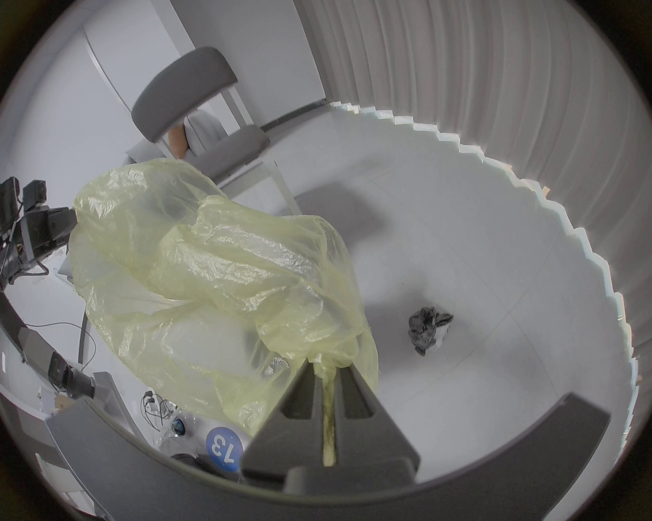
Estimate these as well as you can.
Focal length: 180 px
Estimate the camera's range to the spot at column 227, row 167. I need it in millimeters. Tell me briefly. 325 millimetres from the camera.
Is the spot at column 385, row 366 more than 200 millimetres from where the picture was taken? Write 1 for yes and 0 for no. 1
From this vantage point, how far off is the spot at column 465, row 162, in millimeters? Answer in a sentence. The depth is 722 millimetres.
How far back from the lens is the spot at column 419, row 132, in millimeters? Answer in a sentence. The camera is 970 millimetres from the spot at column 419, row 132.
